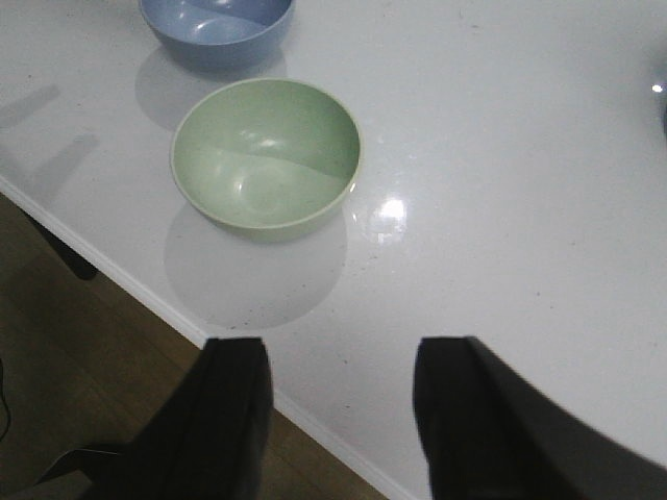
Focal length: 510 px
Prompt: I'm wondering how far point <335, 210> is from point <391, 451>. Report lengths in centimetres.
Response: 15.9

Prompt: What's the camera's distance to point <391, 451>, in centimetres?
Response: 31.9

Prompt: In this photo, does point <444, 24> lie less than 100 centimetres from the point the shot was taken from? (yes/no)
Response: yes

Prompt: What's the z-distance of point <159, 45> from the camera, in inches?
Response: 19.4

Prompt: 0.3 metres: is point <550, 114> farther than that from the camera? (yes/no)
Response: yes

